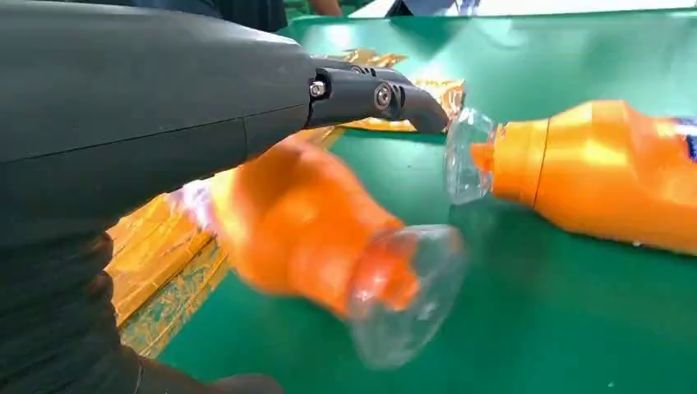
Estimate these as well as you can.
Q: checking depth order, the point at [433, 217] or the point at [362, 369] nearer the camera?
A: the point at [362, 369]
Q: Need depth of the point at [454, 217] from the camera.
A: around 9.5 in
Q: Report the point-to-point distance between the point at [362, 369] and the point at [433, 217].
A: around 4.5 in
